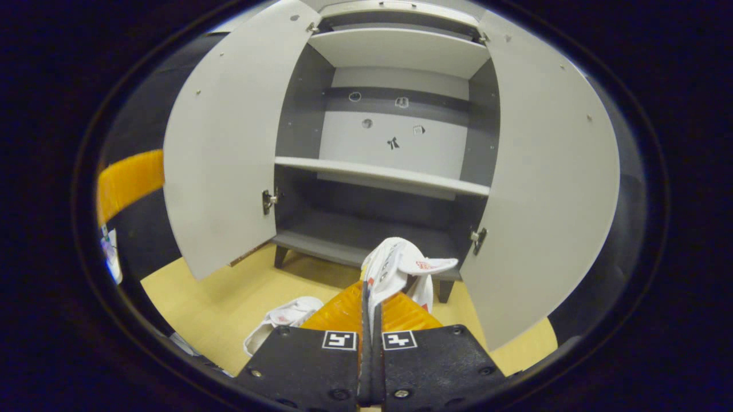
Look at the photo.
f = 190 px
Okay, the spot at pixel x=341, y=143 versus the spot at pixel x=468, y=208: which one's closer to the camera?
=> The spot at pixel x=468, y=208, it seems.
Okay, the spot at pixel x=302, y=197 versus the spot at pixel x=476, y=201: which one's closer to the camera?
=> The spot at pixel x=476, y=201, it seems.
Okay, the spot at pixel x=320, y=208 versus the spot at pixel x=314, y=100: which one's closer to the camera?
=> The spot at pixel x=314, y=100, it seems.
Need depth of the spot at pixel x=298, y=137 from the camera.
=> About 445mm.
Please determine how far apart the spot at pixel x=314, y=100 and the spot at pixel x=302, y=197 are.
=> That's roughly 354mm.
